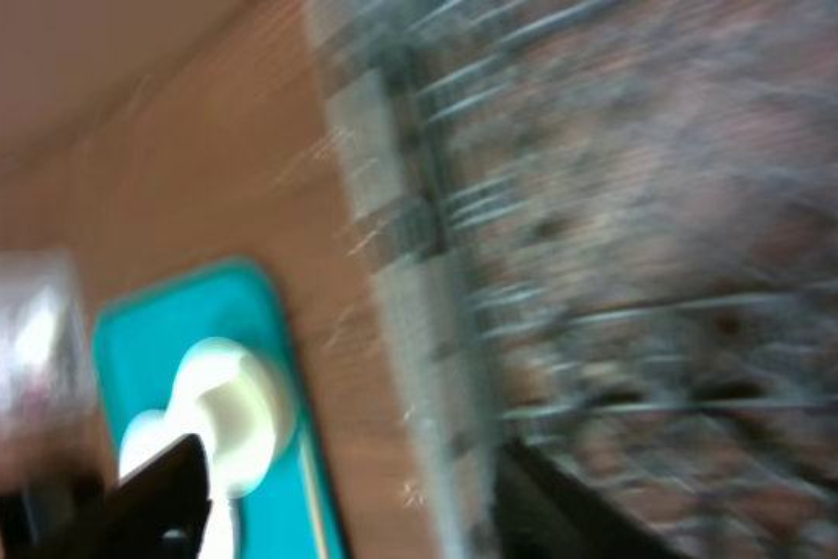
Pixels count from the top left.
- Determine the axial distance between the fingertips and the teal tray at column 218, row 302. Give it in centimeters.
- Looks like 35.3 centimeters.
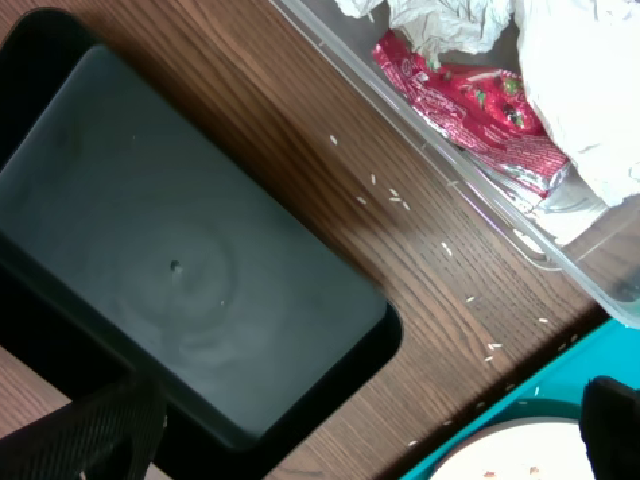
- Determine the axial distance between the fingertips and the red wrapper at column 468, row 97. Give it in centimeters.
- Looks like 17.3 centimeters.
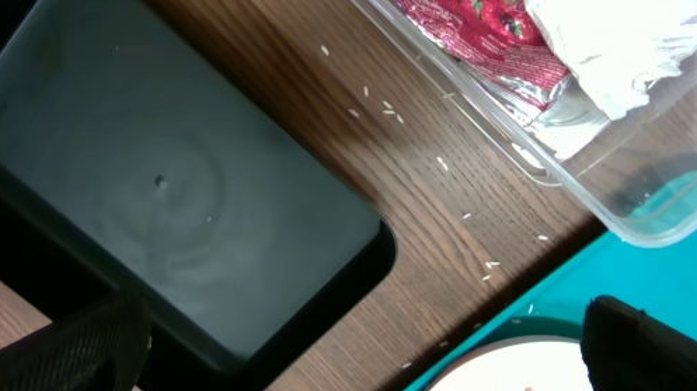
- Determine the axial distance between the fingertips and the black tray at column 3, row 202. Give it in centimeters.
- Looks like 18.2 centimeters.
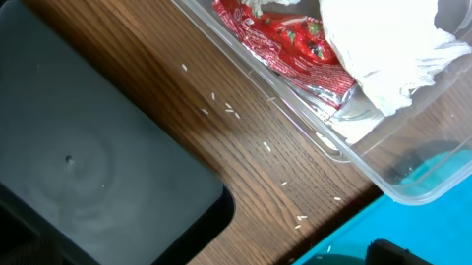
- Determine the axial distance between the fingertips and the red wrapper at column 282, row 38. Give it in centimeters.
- Looks like 17.3 centimeters.
